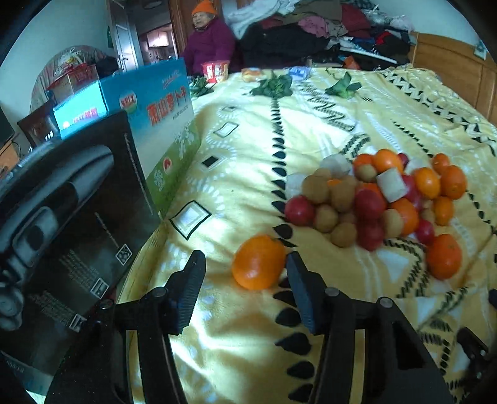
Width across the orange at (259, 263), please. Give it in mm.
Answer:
approximately 33 mm
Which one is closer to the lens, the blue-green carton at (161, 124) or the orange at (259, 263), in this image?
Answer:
the orange
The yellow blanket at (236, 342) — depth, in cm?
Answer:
approximately 9.9 cm
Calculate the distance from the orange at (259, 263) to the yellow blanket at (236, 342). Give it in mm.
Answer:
approximately 55 mm
